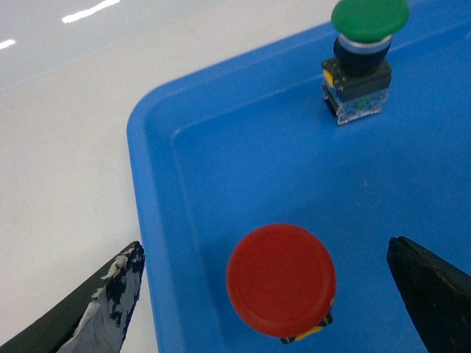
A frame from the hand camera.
How big is the sideways gap from the hand to the red-capped push button seen at (281, 280), and which way? 0.005 m to the right
vertical offset, wrist-cam image, gripper line to the red-capped push button seen at (281, 280) 0.009 m down
